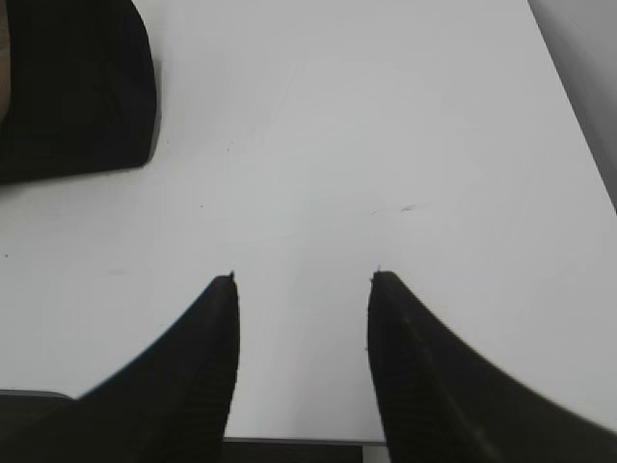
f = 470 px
- nearer to lens (the surface at column 594, row 198 / the surface at column 380, row 299): the surface at column 380, row 299
- the surface at column 533, row 150 z-depth: 42cm
- the surface at column 175, row 167 depth value: 41cm
